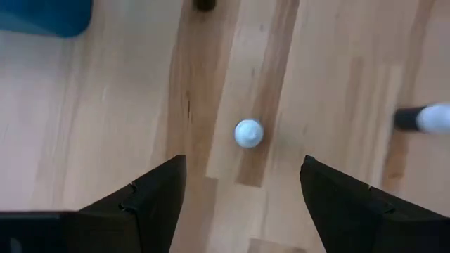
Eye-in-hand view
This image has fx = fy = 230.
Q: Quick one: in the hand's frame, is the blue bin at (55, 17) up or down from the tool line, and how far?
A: 0.073 metres up.
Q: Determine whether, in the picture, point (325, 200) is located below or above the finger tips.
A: Below.
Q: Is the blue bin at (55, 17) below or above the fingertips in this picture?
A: Above.
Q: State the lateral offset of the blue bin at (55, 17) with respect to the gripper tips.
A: 0.119 metres to the left.
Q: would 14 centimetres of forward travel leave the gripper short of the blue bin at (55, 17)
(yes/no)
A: No.
